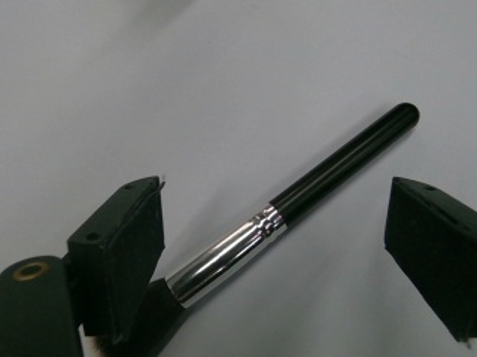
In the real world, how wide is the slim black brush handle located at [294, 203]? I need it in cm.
1.0 cm
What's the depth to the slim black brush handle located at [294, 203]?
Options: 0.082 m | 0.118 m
0.118 m
